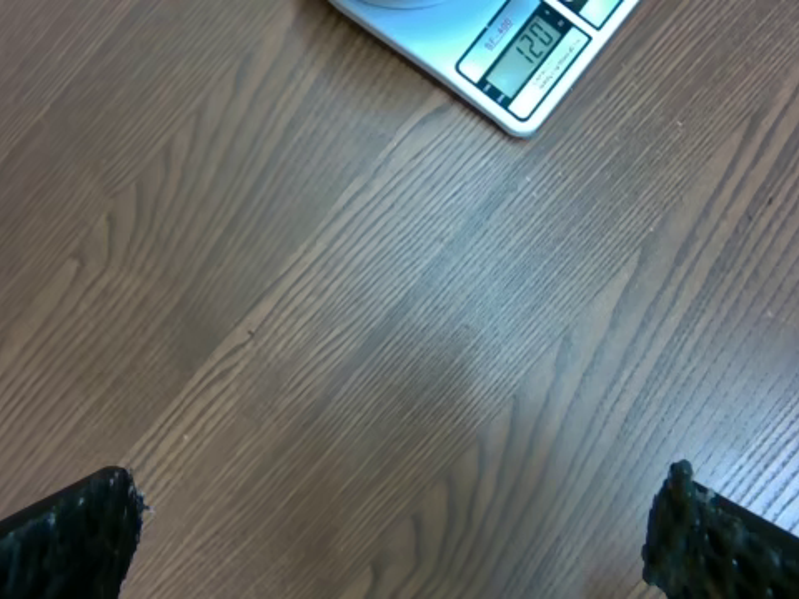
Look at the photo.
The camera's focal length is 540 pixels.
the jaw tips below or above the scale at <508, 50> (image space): below
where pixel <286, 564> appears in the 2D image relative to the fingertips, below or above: below
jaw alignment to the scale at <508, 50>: 0.07 m right; 0.06 m up
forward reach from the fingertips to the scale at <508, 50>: 0.29 m
